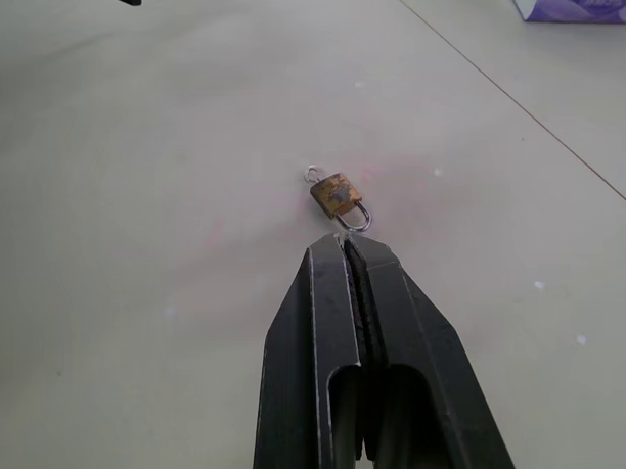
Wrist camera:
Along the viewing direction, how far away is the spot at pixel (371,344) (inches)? 2.5 in
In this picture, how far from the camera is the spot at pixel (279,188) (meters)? 0.257 m
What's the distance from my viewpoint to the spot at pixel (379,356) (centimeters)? 6.1 cm
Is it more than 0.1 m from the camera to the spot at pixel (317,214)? yes
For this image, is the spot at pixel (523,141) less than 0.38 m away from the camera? yes
